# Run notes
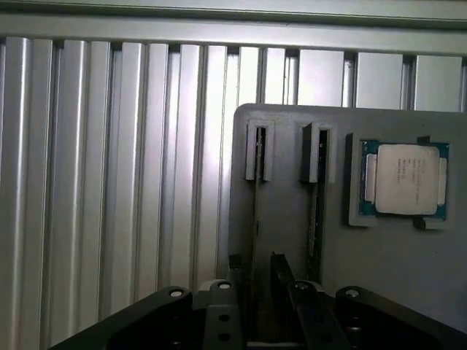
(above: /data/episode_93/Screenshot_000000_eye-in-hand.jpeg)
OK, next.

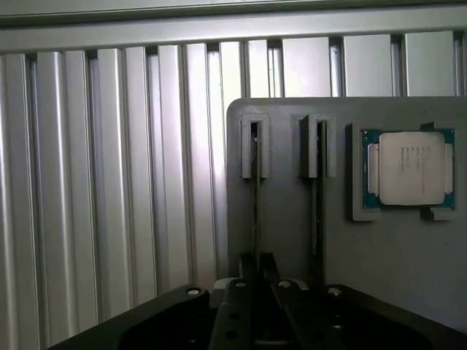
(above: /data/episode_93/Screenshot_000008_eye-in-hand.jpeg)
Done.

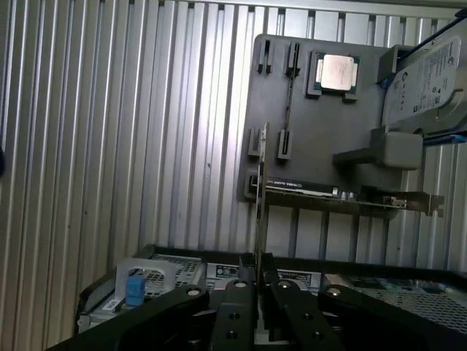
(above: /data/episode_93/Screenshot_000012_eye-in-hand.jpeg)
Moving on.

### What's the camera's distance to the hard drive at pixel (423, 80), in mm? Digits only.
281

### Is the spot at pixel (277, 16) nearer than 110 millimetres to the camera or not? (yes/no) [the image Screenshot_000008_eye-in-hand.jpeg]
No.

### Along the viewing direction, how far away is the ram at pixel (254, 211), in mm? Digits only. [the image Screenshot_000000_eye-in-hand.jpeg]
183

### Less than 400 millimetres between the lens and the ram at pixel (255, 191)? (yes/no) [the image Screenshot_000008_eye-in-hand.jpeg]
Yes.

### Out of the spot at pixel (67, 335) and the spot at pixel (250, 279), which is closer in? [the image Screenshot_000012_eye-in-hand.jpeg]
spot at pixel (250, 279)

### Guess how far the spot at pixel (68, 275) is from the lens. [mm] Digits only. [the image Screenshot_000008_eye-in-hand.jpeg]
187

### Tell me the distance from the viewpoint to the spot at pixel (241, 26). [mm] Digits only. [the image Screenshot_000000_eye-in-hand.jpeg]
193

